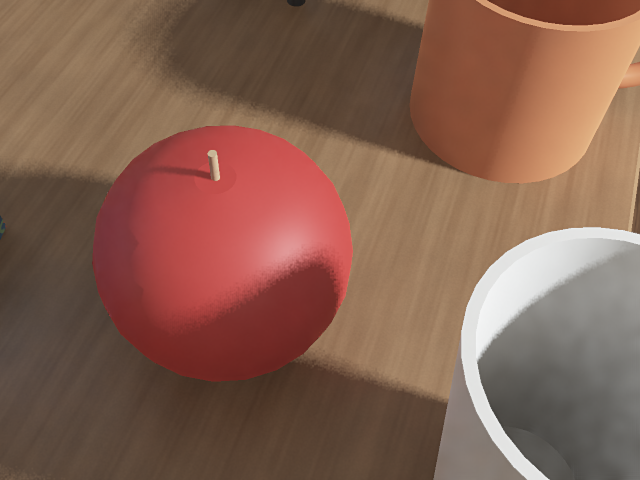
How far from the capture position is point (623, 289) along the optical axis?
0.178 meters

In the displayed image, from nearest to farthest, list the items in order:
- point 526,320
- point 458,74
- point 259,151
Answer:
1. point 526,320
2. point 259,151
3. point 458,74

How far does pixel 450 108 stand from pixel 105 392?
16.8 centimetres

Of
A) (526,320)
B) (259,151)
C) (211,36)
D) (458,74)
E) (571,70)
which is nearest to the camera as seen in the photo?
(526,320)

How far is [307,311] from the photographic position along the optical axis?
0.208m

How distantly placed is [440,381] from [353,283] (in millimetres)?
49

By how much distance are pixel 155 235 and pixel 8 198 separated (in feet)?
0.407

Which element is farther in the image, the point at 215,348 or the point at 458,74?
the point at 458,74

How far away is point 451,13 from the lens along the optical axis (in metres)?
0.260

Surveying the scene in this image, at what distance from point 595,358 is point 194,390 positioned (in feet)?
0.425

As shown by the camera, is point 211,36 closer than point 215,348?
No

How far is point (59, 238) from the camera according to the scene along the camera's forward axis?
28.0 centimetres

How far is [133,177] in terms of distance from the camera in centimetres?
21.0

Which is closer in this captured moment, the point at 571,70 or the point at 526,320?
the point at 526,320

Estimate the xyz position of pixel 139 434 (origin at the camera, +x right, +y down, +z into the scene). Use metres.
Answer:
(-0.059, 0.064, 0.237)

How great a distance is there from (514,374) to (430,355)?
1.89 inches

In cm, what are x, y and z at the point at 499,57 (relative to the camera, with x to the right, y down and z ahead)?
(6.3, -6.5, 25.5)

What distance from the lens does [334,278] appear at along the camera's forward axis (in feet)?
0.702

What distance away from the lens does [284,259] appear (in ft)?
0.654

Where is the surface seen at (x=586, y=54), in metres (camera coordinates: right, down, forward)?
(0.091, -0.064, 0.247)

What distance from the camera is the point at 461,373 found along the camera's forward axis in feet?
0.494

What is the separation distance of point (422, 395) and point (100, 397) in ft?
0.360

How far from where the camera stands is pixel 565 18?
31.9 cm
